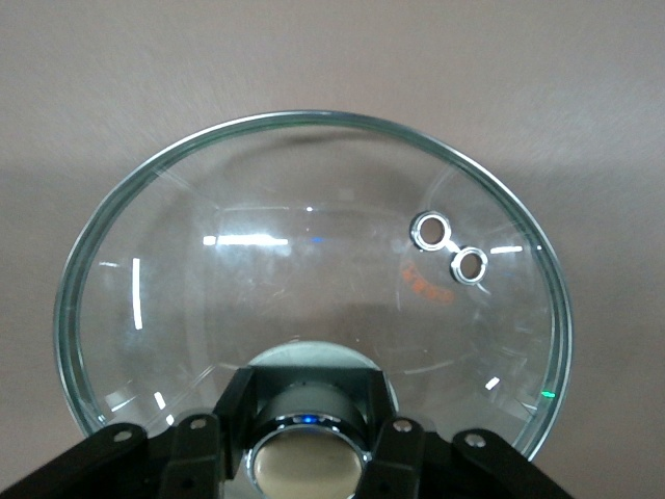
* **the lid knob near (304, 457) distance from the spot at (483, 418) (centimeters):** 13.7
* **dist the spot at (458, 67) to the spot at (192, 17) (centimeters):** 13.0
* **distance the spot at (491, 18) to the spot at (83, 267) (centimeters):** 23.4
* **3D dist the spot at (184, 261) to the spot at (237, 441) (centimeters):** 11.9
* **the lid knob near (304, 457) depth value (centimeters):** 13.8
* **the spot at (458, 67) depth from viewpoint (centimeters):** 19.5
